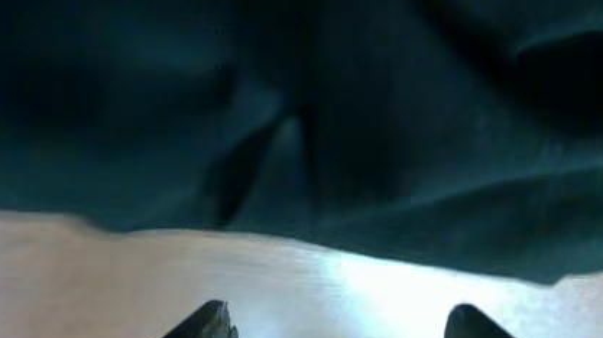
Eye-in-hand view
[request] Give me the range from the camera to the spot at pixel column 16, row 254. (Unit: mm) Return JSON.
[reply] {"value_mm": 171}
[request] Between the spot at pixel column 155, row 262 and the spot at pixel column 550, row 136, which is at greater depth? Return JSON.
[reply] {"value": "spot at pixel column 155, row 262"}
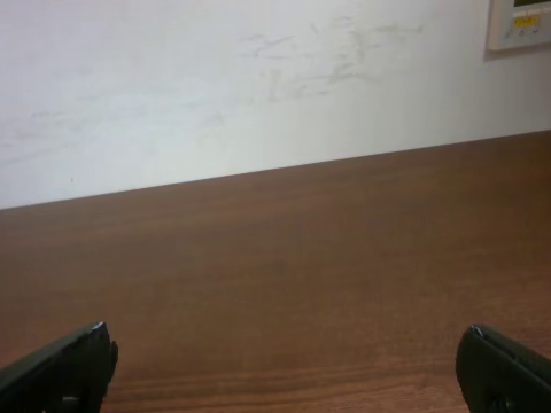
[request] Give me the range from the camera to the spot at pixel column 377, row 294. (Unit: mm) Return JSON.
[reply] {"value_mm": 342}
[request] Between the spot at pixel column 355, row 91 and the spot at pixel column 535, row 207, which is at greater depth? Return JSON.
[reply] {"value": "spot at pixel column 355, row 91"}
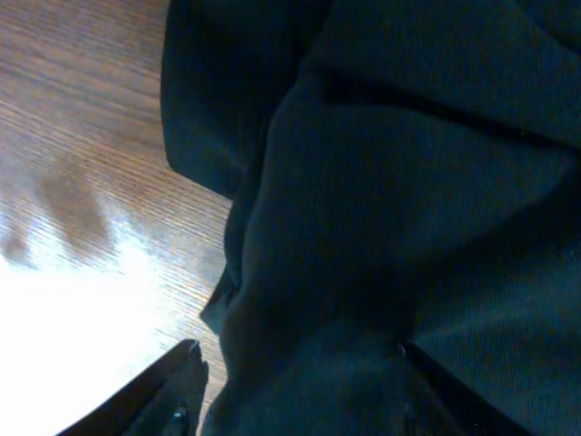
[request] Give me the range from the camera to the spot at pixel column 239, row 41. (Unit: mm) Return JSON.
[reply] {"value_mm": 158}
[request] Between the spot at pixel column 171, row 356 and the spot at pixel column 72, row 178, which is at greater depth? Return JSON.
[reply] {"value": "spot at pixel column 72, row 178"}
